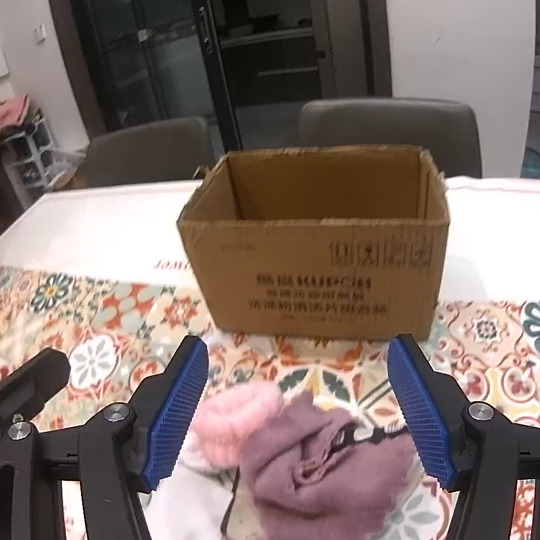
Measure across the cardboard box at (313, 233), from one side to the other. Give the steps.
True size ~ 20.2 cm
Opposite edges: (313, 149), (313, 336)
Apparent size = 336 - 149 = 187 px
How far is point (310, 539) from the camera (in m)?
0.183
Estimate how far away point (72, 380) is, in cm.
35.3
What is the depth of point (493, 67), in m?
1.091
